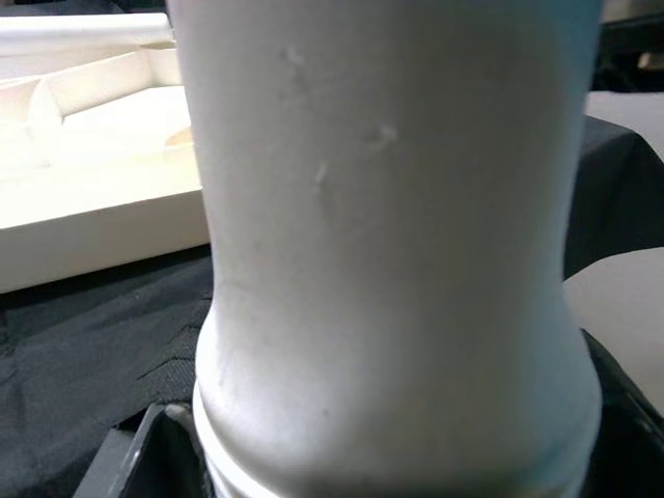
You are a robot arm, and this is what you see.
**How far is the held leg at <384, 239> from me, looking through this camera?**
4.9 cm

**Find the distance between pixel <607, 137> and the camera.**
30.9 cm

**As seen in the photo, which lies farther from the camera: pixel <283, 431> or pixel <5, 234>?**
pixel <5, 234>

